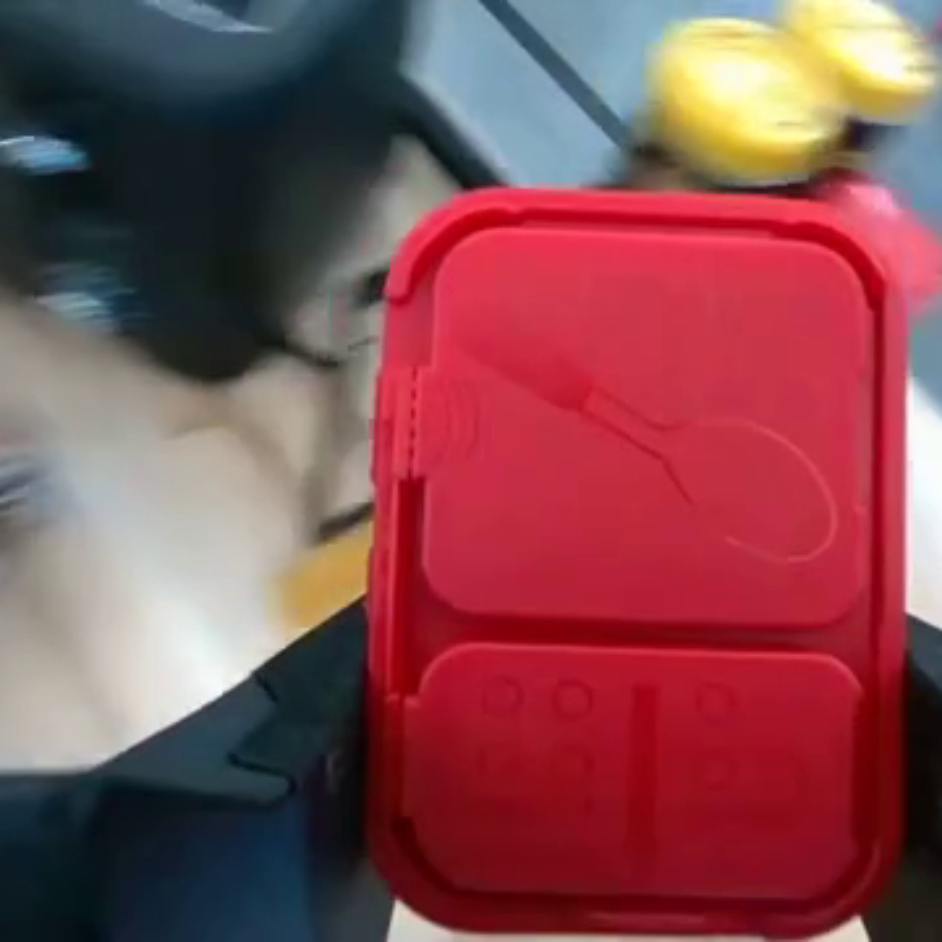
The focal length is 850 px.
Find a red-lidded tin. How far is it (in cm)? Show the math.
Location: (634, 553)
Opposite edges: (372, 557), (903, 566)
Span in the image = sqrt((903 - 372)^2 + (566 - 557)^2) = 531 px
True span ≈ 4.8 cm
Depth = focal length * true span / span in the image = 850 * 4.8 / 531 = 7.7 cm
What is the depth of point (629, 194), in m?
0.08
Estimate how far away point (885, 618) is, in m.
0.08
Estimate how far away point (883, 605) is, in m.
0.08
